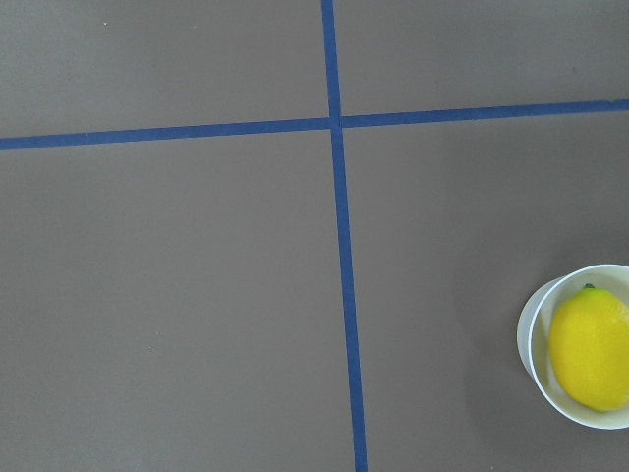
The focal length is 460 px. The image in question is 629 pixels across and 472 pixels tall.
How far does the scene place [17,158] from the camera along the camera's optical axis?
37.5cm

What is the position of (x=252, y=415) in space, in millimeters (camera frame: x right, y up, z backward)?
(-50, -143, -368)

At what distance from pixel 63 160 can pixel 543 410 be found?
0.444m

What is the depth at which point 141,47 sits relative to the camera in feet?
1.247

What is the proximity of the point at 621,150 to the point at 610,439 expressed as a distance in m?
0.239

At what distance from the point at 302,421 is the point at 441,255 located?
0.177 metres

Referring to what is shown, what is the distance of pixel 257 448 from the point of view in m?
0.367

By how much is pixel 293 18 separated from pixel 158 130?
14.7cm

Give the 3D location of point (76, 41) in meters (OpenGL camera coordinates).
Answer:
(-0.199, 0.164, -0.380)

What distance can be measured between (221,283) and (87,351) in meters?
0.120

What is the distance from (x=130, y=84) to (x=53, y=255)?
0.154 meters

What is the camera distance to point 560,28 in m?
0.387

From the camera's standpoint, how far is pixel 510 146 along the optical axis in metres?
0.382

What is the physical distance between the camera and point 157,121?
0.377m

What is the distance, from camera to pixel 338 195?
1.238 ft

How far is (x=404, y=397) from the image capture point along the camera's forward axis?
0.370 metres

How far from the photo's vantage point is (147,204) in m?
0.374

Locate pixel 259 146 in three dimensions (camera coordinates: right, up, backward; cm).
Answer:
(-4.5, 7.6, -37.8)
